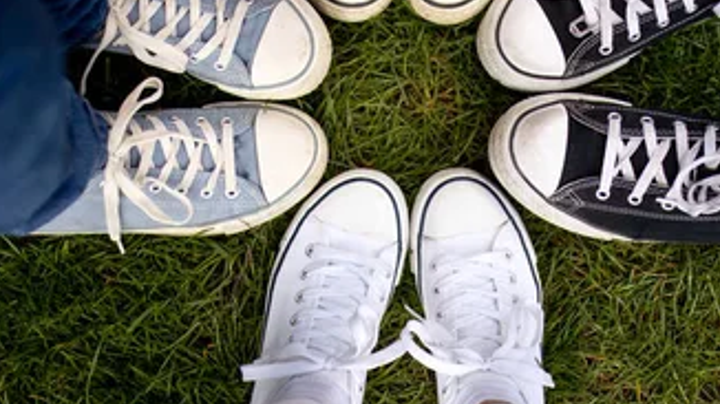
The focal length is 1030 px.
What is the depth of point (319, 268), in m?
0.749
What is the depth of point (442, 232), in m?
0.762
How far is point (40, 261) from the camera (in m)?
0.754
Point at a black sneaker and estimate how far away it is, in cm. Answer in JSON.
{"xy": [643, 171], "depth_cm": 74.1}
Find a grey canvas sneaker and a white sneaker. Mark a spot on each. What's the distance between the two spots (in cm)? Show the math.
Grey canvas sneaker: pixel (195, 171), depth ≈ 71.9 cm
White sneaker: pixel (332, 299), depth ≈ 73.8 cm
Offset in the image plane ≈ 13.3 cm
Depth offset = 73.8 - 71.9 = 1.9 cm
Total distance = √(offset in the image plane² + depth offset²) = √(13.3² + 1.9²) = 13.4 cm
